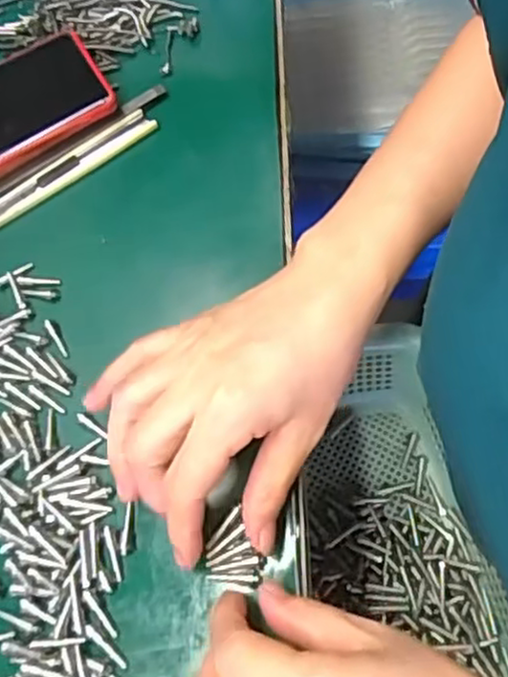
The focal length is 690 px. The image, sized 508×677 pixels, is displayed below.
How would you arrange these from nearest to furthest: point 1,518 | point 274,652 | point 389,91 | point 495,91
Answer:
point 274,652 < point 495,91 < point 1,518 < point 389,91

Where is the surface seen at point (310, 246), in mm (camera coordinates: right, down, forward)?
(28, -45, 329)

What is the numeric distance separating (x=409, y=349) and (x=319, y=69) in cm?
45.4

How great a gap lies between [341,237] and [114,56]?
240mm

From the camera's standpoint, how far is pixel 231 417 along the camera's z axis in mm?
299

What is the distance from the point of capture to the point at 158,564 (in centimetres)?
35.1

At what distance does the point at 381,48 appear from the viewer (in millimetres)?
756

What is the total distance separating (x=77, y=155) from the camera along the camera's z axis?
43.3 centimetres

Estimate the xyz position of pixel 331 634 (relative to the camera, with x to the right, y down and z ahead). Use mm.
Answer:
(33, 114, 298)

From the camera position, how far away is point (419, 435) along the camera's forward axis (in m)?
0.472

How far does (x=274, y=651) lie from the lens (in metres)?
0.281

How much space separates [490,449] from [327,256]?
0.127m

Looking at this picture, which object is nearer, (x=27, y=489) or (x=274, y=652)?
(x=274, y=652)

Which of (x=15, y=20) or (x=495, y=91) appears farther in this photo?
(x=15, y=20)

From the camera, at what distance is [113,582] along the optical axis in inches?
13.64

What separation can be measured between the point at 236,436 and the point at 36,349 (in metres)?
0.148

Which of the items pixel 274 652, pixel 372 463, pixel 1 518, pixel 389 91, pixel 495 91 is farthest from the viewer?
pixel 389 91

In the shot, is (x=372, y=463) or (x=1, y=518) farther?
(x=372, y=463)

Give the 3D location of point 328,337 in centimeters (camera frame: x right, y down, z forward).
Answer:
(3.4, -0.2, 31.0)

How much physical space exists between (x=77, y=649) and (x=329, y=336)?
0.575 feet

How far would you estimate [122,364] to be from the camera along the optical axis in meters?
0.346

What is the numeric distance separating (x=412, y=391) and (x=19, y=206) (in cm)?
27.5

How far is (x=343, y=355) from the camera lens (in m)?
0.310
